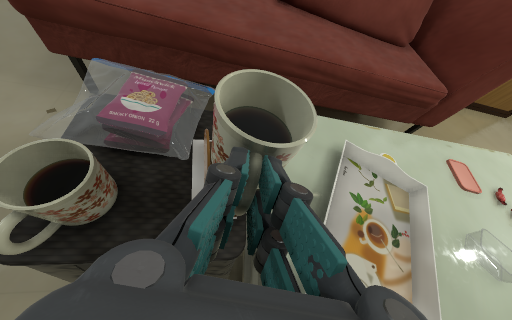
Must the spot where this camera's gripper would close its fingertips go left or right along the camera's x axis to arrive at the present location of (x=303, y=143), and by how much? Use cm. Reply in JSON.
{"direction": "right", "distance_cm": 4.2}

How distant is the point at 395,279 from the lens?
15.71 inches

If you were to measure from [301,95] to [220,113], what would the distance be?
8.4cm

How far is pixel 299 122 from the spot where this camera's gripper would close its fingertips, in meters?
0.094

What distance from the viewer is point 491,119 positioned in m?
2.072

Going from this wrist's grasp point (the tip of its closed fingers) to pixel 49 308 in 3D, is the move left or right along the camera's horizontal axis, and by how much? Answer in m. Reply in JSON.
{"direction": "left", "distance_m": 0.021}

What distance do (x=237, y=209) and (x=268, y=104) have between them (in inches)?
4.73

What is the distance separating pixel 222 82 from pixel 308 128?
8.2cm

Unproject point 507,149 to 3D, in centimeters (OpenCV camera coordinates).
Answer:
(245.8, -10.3, 179.4)

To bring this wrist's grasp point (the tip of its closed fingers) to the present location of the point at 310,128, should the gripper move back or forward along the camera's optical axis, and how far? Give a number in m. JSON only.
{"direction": "forward", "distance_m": 0.027}

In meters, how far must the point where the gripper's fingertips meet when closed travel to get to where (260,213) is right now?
0.018

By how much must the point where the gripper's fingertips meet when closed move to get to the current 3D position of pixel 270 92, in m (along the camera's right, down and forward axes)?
(0.021, -0.092, 0.061)

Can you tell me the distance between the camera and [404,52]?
1.048m

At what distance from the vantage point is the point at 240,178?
88 mm

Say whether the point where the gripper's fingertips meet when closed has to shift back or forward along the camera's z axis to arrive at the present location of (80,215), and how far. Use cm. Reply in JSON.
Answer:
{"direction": "forward", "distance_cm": 10.7}

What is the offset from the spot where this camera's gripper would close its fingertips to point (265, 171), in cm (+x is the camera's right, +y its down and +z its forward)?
(1.2, -1.5, -0.5)

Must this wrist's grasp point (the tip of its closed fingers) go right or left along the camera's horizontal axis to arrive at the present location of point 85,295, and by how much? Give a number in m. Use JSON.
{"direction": "left", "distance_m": 0.018}

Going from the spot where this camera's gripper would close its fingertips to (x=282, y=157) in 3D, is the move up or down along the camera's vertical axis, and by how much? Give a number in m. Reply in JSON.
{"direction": "up", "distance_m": 0.025}

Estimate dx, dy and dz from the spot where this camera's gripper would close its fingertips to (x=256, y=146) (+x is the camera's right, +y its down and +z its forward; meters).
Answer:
(0.006, -0.032, 0.003)

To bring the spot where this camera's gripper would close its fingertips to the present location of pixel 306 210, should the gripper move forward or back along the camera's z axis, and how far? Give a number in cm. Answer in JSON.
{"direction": "back", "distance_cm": 5.2}
